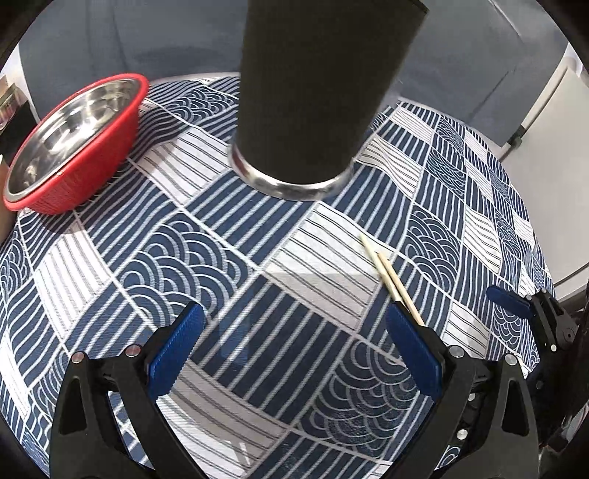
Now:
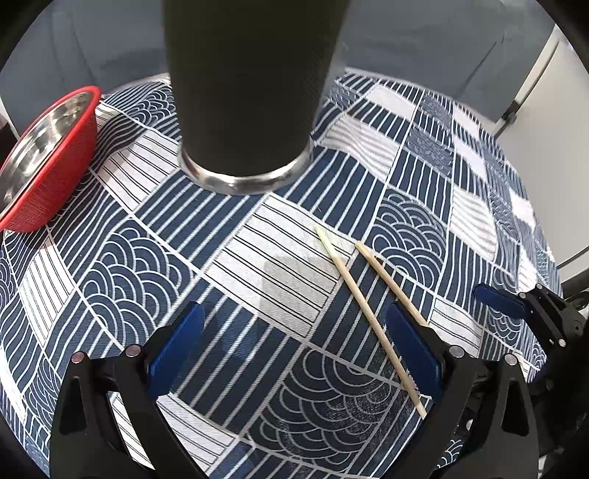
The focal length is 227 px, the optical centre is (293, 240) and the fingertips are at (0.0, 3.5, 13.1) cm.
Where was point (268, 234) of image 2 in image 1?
[321, 237]
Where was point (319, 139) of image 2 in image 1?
[356, 156]
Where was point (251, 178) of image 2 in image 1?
[303, 185]
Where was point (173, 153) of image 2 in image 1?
[223, 153]
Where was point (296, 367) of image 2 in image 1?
[346, 357]
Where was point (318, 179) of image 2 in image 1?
[359, 193]
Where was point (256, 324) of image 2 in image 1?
[312, 318]
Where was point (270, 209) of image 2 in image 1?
[321, 215]
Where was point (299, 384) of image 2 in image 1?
[347, 374]
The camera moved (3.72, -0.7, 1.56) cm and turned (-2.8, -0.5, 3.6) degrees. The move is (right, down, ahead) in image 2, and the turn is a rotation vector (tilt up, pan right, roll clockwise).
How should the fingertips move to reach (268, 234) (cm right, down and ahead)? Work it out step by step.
Same point in image 1: (321, 237)
Lens distortion: small
With the camera's turn undone = (321, 237) rotated by (2.8, 0.5, -3.6) degrees = (322, 224)
Parallax in x = 322 - 268 = 54 px
Pixels from centre = 322 - 293 = 29 px
Depth = (focal length * move right - pixels from centre * move ahead) / parallax = (227 * 3.72 - 29 * 1.56) / 54 = (844.44 - 45.24) / 54 = 799.2 / 54 = 14.8 cm
Right of the camera = (x - centre x) * depth / focal length = (268 - 293) * 14.8 / 227 = -1.6 cm
Down from the camera = (y - centre y) * depth / focal length = (234 - 240) * 14.8 / 227 = -0.4 cm
Offset = (right, down, depth) - fingertips = (-1.6, -0.4, 14.8) - (0.0, 3.5, 13.1) = (-1.6, -3.9, 1.7) cm
Between the fingers? no
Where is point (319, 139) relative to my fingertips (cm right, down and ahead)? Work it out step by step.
Same point in image 1: (356, 156)
Lens distortion: too large to triangulate
Depth by eye ~ 19.7 cm
Right of the camera ~ 2.5 cm
Down from the camera ~ -9.5 cm
Offset = (right, down, depth) - fingertips = (2.5, -9.5, 19.7) - (0.0, 3.5, 13.1) = (2.5, -13.0, 6.6) cm
Between the fingers? no
